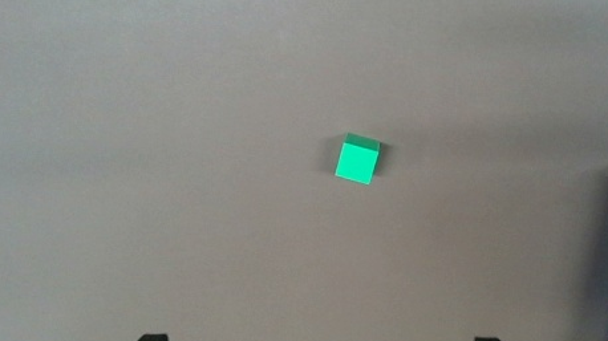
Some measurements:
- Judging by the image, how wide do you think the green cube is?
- ~34 millimeters
